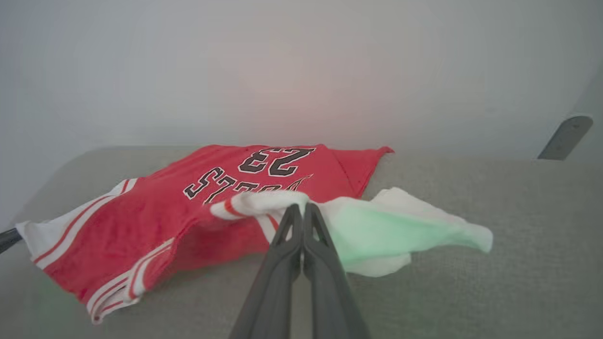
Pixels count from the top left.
(1) Estimate depth: the spot at pixel <321, 132>.
(1) 92.5 centimeters
(2) 46.8 centimeters
Solution: (2)
(2) Tell me how far into the scene the spot at pixel <431, 147> sits, measured from the camera.
(1) 44.1 centimeters
(2) 21.6 centimeters
(3) 90.0 centimeters
(4) 183.6 centimeters
Solution: (1)
(3) Do you think the spot at pixel <353, 69> or the spot at pixel <126, 324> is closer to the camera?
(1) the spot at pixel <126, 324>
(2) the spot at pixel <353, 69>
Solution: (1)
(4) Checking: how far is the pale wall seen at <300, 69> from my camera right now?
(1) 3.8 centimeters
(2) 17.2 centimeters
(3) 36.7 centimeters
(4) 8.1 centimeters
Solution: (3)
(5) Depth-wise, the spot at pixel <514, 278> or the spot at pixel <373, 97>: which comes first?
(1) the spot at pixel <373, 97>
(2) the spot at pixel <514, 278>
Solution: (2)
(6) Tell me the distance from the viewpoint to the spot at pixel <513, 167>.
(1) 25.8 centimeters
(2) 13.8 centimeters
Solution: (1)
(7) Straight-line distance, the spot at pixel <373, 97> to the pale wall seen at <300, 69>?
(1) 18.0 centimeters
(2) 8.8 centimeters
(3) 12.6 centimeters
(4) 25.8 centimeters
Solution: (3)
